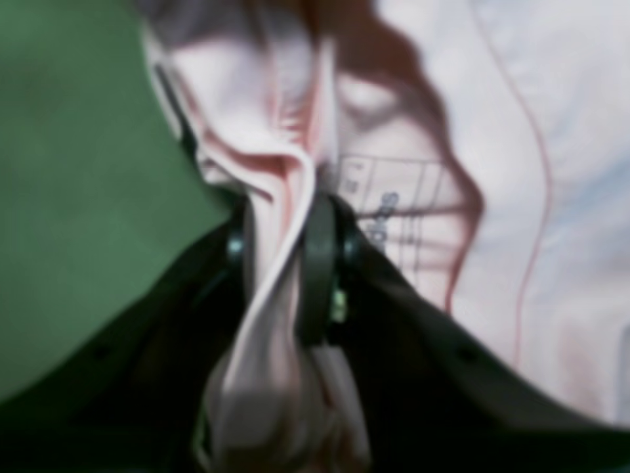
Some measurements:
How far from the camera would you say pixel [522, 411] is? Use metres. Around 0.055 metres
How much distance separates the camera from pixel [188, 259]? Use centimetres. Around 8.5 centimetres
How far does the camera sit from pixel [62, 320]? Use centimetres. Around 9.5 centimetres
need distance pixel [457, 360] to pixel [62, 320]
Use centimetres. Around 10.2 centimetres
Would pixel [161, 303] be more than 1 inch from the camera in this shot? Yes
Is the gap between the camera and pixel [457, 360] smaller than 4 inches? Yes
